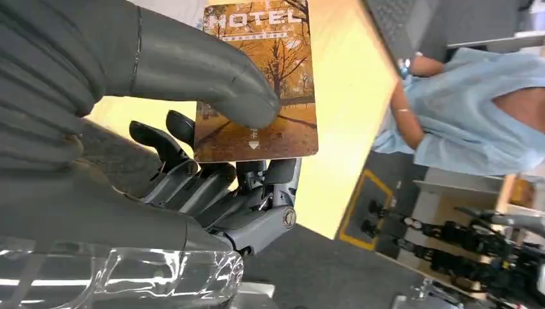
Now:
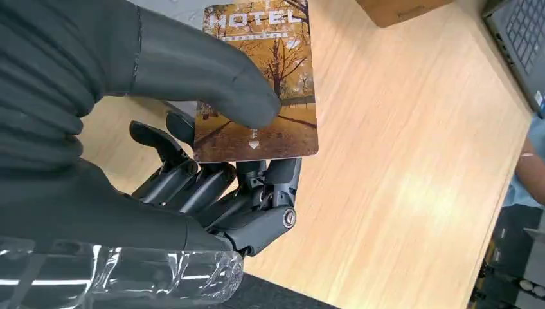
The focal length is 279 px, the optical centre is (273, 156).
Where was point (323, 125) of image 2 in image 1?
hidden
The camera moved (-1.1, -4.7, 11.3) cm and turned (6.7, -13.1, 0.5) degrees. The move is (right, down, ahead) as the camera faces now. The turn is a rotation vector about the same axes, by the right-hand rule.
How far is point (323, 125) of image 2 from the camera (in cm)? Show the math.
Same point in image 1: hidden, so can't triangulate
Depth ≈ 28.5 cm
